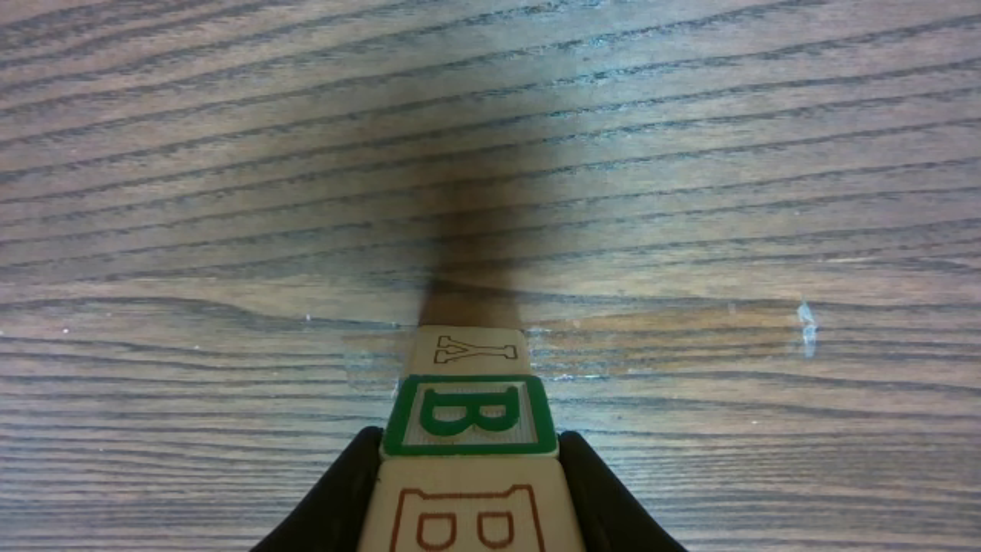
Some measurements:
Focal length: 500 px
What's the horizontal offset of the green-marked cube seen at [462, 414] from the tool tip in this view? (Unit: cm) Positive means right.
-0.4
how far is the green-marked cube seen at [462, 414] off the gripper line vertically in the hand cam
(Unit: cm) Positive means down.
-1.0
